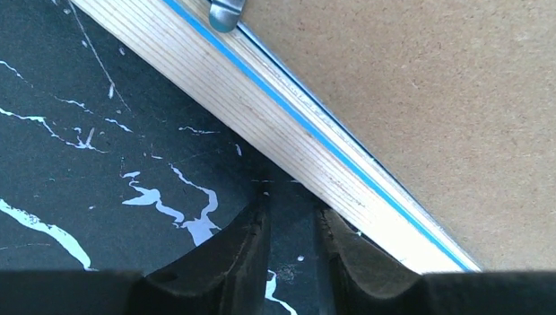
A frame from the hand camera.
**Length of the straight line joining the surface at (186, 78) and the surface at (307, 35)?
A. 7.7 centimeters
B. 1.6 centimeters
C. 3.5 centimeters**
C

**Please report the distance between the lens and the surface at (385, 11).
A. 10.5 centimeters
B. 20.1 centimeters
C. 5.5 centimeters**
A

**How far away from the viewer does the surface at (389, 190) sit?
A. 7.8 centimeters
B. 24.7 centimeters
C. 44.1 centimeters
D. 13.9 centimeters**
D

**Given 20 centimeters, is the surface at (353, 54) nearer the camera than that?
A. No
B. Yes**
B

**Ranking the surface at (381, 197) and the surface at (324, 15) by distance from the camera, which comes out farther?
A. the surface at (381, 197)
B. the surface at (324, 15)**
A

